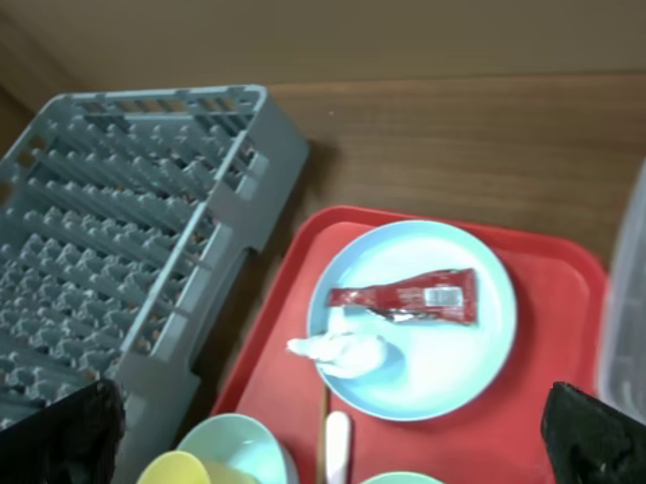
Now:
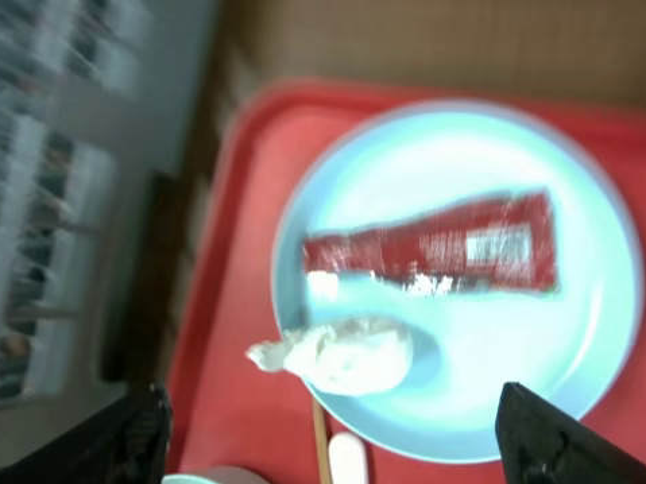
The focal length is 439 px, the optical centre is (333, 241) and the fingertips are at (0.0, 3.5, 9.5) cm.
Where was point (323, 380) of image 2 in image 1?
[329, 365]
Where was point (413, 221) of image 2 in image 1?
[397, 282]
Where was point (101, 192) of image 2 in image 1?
[222, 249]
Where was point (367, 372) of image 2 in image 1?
[355, 356]
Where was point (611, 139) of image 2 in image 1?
[509, 244]
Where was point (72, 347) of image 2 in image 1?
[181, 336]
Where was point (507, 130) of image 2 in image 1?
[454, 234]
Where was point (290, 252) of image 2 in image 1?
[323, 296]
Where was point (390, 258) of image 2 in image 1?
[381, 301]
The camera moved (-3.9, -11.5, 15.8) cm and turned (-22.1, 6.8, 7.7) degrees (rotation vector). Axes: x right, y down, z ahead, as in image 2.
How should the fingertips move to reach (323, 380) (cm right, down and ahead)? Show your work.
Same point in image 1: (329, 365)
Lens distortion: small
With the camera's turn undone = (329, 365) rotated by (22.1, -6.8, -7.7) degrees = (282, 196)
Parallax in y = 196 - 380 = -184 px
Pixels from centre = 196 - 241 = -45 px
Depth = (focal length * move down - pixels from centre * move ahead) / parallax = (439 * (-11.5) - (-45) * 15.8) / (-184) = (-5048.5 - (-711)) / (-184) = -4337.5 / (-184) = 23.6 cm
Right of the camera = (x - centre x) * depth / focal length = (323 - 333) * 23.6 / 439 = -0.5 cm
Down from the camera = (y - centre y) * depth / focal length = (380 - 241) * 23.6 / 439 = 7.5 cm
Offset = (right, down, depth) - fingertips = (-0.5, 7.5, 23.6) - (0.0, 3.5, 9.5) = (-0.5, 4.0, 14.1) cm
Between the fingers? no
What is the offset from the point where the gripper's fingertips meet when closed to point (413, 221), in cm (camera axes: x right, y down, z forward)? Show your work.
Same point in image 1: (397, 282)
Lens distortion: small
With the camera's turn undone = (397, 282) rotated by (22.1, -6.8, -7.7) degrees = (339, 104)
Parallax in y = 104 - 221 = -117 px
Pixels from centre = 104 - 241 = -137 px
Depth = (focal length * move down - pixels from centre * move ahead) / parallax = (439 * (-11.5) - (-137) * 15.8) / (-117) = (-5048.5 - (-2164.6)) / (-117) = -2883.9 / (-117) = 24.6 cm
Right of the camera = (x - centre x) * depth / focal length = (413 - 333) * 24.6 / 439 = 4.5 cm
Down from the camera = (y - centre y) * depth / focal length = (221 - 241) * 24.6 / 439 = -1.1 cm
Offset = (right, down, depth) - fingertips = (4.5, -1.1, 24.6) - (0.0, 3.5, 9.5) = (4.5, -4.6, 15.1) cm
Between the fingers? no
